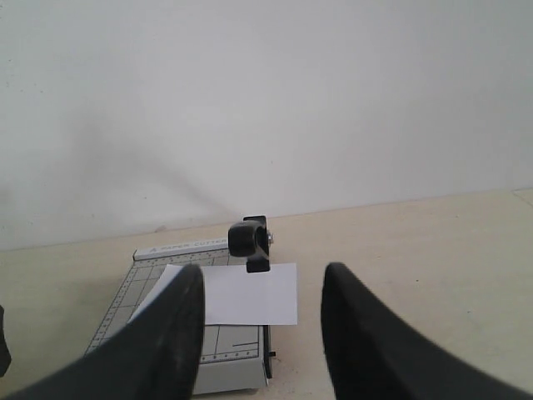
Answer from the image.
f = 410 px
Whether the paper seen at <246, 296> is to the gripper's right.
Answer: nope
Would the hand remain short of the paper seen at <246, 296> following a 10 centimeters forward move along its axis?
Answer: yep
